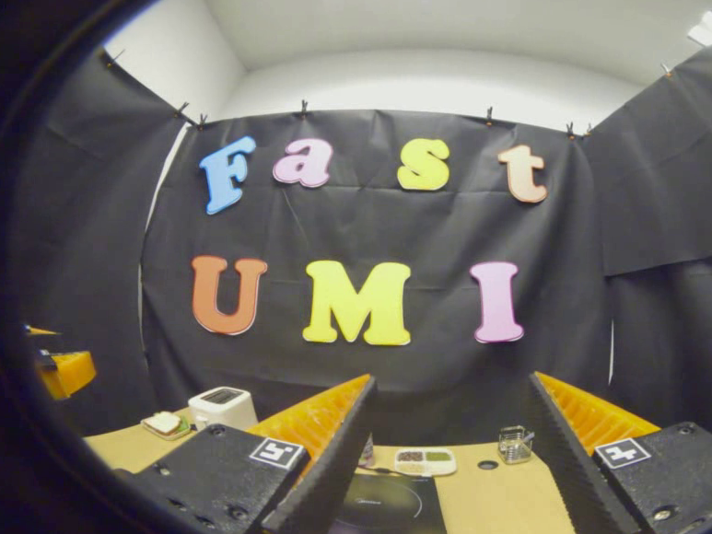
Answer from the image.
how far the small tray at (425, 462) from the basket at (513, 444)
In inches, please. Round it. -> My estimate is 9 inches.
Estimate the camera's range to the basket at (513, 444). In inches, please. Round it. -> Around 22 inches.
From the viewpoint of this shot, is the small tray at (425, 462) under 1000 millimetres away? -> yes
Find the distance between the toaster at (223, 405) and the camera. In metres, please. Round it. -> 0.68 metres, roughly.
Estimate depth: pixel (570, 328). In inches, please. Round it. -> It's roughly 31 inches from the lens.
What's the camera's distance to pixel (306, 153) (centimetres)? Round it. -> Somewhere near 118 centimetres.
